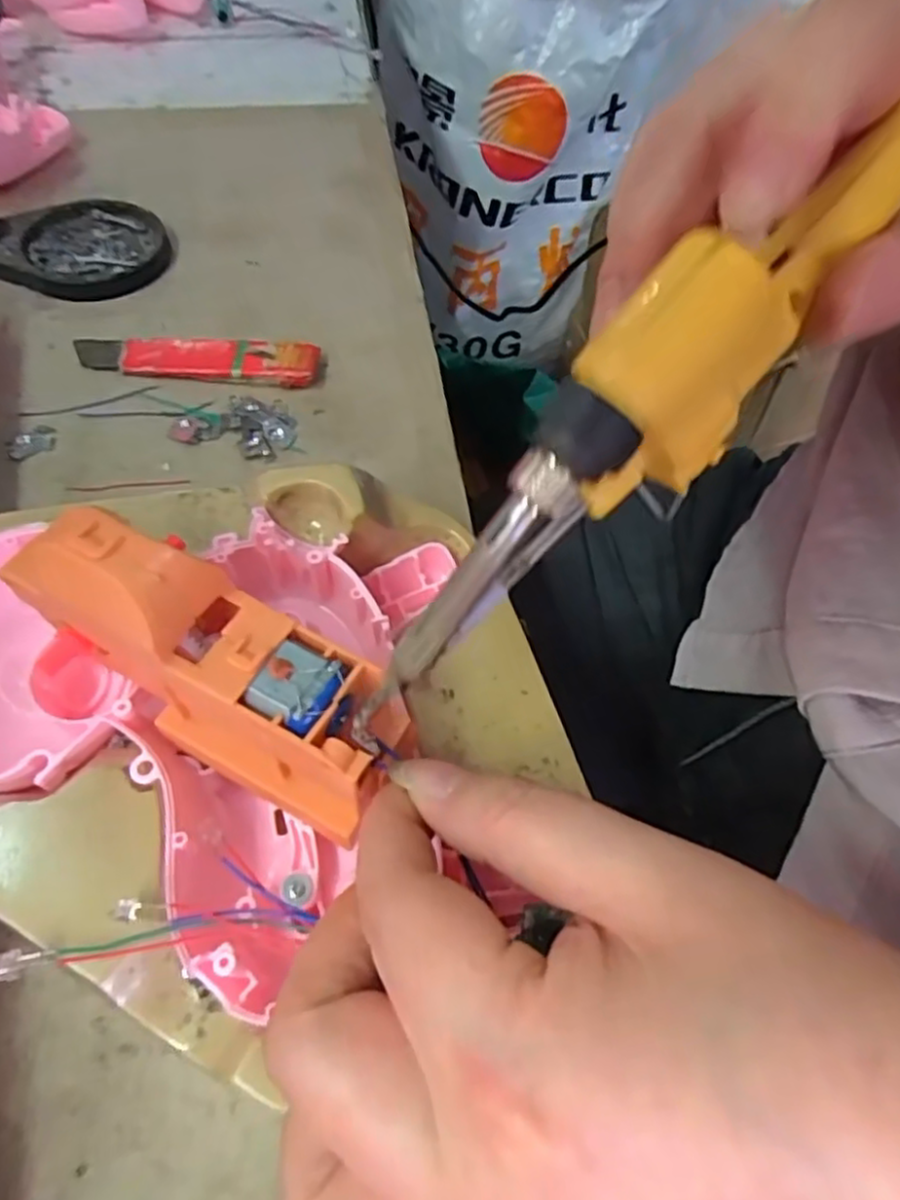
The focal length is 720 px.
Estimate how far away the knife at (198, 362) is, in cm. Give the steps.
Opposite edges: (76, 356), (324, 365)
True span across the view ≈ 10.7 cm
Apparent span = sqrt((324 - 76)^2 + (365 - 356)^2) = 248 px
Depth = focal length * true span / apparent span = 720 * 10.7 / 248 = 31.1 cm
